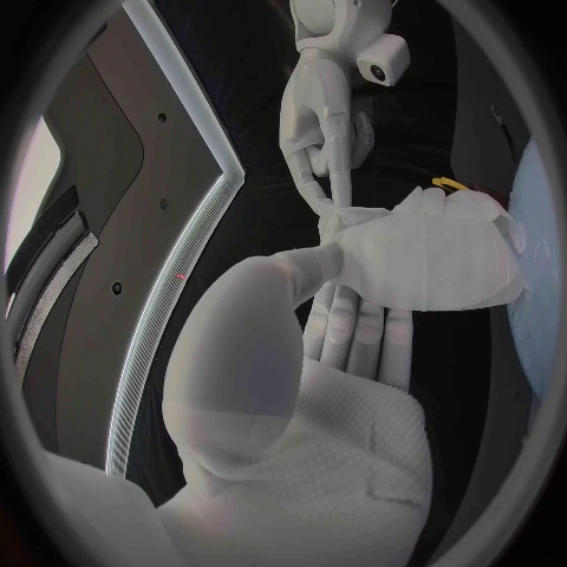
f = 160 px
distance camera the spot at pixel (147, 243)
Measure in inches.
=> about 37.7 in
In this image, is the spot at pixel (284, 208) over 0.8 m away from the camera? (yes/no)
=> yes
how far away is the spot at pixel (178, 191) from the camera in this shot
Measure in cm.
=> about 107.3 cm
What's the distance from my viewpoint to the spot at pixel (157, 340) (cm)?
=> about 107.7 cm
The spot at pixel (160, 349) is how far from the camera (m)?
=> about 1.080 m
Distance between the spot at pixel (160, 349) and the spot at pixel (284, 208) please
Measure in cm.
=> about 136.5 cm
